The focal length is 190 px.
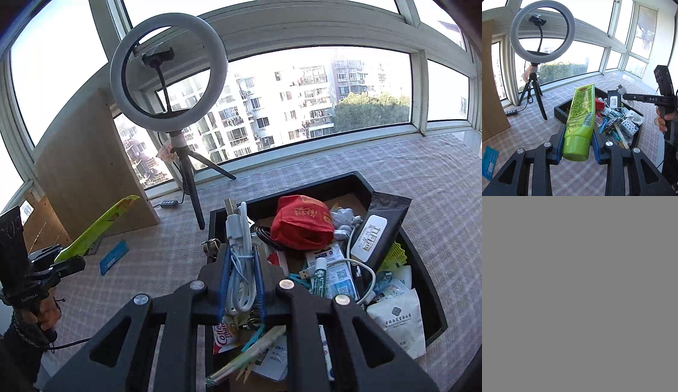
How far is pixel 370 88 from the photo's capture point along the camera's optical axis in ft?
1.35

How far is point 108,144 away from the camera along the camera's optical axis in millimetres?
374

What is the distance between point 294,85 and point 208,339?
60.4 centimetres

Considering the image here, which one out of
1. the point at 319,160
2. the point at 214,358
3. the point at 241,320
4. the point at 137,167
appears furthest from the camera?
the point at 137,167

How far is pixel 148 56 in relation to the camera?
27.1 centimetres

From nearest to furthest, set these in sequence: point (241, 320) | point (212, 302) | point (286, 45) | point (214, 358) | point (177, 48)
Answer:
point (212, 302), point (214, 358), point (241, 320), point (177, 48), point (286, 45)

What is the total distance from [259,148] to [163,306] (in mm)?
563

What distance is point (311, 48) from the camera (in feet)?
1.16

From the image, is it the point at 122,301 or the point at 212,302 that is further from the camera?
the point at 122,301

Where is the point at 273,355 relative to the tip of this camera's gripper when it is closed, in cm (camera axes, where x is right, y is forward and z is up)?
(4.0, 4.4, -16.1)

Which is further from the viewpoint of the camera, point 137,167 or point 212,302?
point 137,167

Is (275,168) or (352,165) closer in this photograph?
(352,165)

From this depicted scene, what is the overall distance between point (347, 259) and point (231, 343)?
200mm

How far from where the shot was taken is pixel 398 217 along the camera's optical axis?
0.18 metres

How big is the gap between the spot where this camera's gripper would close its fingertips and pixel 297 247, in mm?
162

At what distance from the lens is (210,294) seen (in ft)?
0.24

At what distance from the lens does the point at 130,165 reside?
41.4 cm

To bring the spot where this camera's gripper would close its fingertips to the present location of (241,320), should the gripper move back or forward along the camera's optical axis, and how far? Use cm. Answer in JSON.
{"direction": "forward", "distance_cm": 9.5}

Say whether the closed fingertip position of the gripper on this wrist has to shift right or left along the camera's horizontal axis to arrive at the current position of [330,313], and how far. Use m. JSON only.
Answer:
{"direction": "right", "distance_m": 0.037}

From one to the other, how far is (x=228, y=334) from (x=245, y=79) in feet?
1.83

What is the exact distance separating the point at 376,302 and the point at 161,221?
1.731ft

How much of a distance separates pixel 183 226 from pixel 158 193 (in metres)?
0.21

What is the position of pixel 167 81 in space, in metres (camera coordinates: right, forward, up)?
(-0.182, 0.364, 0.297)

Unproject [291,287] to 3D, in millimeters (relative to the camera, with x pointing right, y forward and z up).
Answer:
(23, 76, -39)

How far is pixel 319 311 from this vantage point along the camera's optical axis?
6.3 cm

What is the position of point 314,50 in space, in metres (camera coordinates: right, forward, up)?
(0.205, 0.357, 0.420)

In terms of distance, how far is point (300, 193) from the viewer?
14.20 inches
